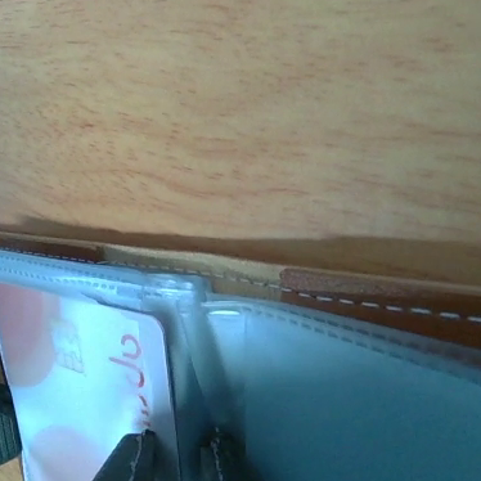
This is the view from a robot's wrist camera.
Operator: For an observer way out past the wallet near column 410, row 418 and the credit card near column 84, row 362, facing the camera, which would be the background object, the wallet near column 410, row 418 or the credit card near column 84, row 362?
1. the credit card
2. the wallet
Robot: 2
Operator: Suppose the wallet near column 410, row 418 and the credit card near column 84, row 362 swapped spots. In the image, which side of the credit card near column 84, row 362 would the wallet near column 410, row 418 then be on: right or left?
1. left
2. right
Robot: 1
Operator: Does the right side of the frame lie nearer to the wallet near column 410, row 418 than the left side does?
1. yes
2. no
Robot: 1
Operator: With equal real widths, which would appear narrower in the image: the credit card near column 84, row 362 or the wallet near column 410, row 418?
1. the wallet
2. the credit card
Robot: 2
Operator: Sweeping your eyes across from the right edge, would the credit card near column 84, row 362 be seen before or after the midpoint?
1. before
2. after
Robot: 2
